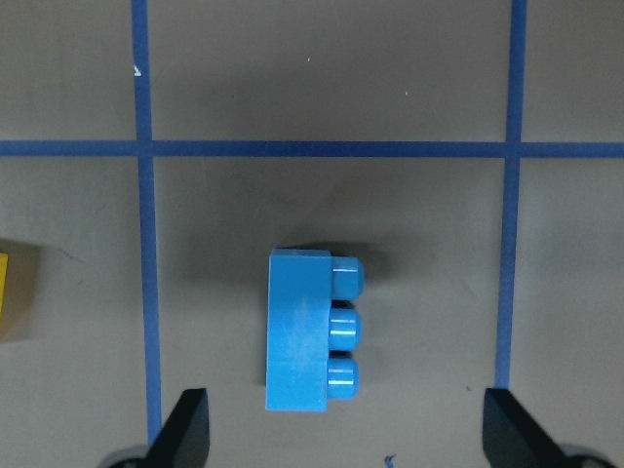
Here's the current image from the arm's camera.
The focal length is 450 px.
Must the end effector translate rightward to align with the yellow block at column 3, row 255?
no
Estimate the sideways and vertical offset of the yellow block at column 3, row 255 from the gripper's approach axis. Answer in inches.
left by 8.3 in, up by 1.2 in
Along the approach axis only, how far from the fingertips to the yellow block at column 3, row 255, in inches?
5.1 in
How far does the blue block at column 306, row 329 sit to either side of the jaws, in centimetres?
left by 1.8 cm
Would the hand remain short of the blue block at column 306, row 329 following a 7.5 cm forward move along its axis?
yes
